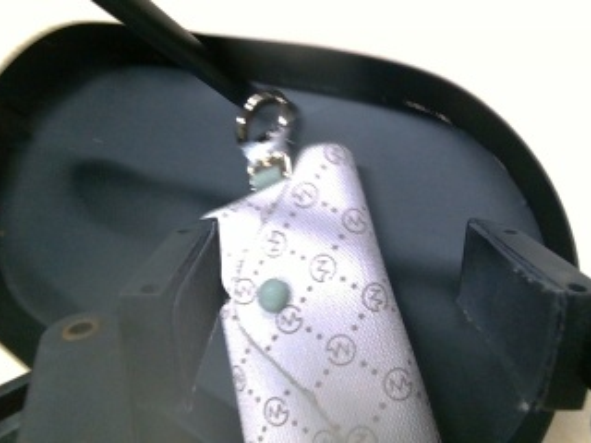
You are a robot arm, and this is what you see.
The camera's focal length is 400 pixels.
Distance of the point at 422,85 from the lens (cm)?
12.7
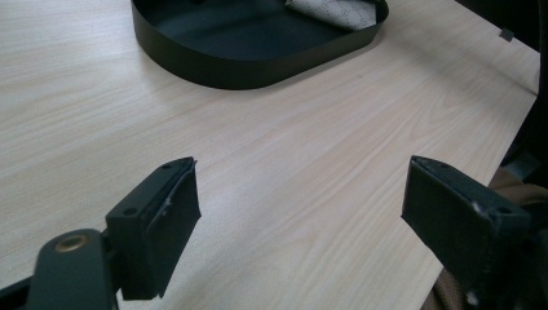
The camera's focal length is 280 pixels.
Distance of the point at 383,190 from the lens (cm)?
20.6
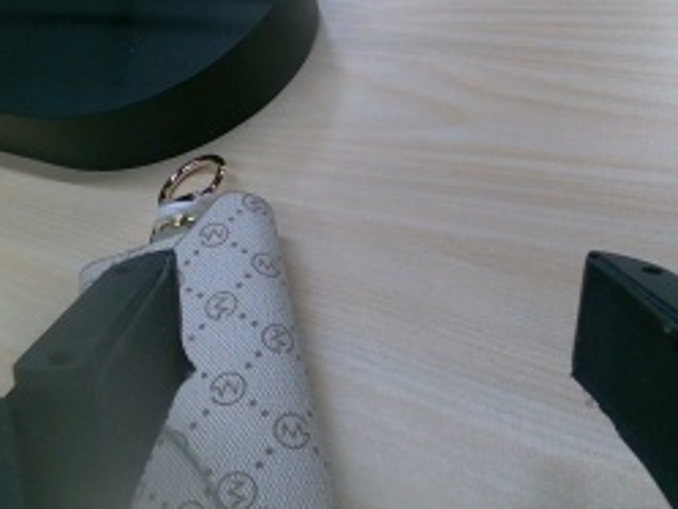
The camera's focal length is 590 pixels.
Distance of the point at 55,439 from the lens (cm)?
6.5
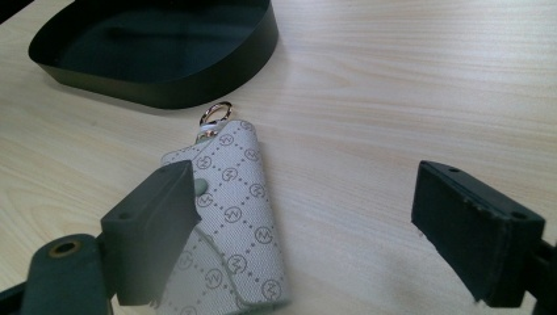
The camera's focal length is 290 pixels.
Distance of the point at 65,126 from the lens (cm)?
26.1
